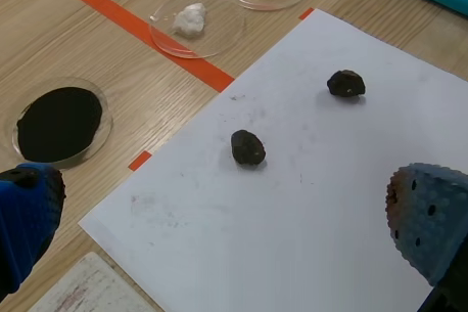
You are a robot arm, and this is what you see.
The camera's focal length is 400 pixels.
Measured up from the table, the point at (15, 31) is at 0 millimeters.
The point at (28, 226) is 176 millimeters above the table.
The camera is 262 millimeters above the table.
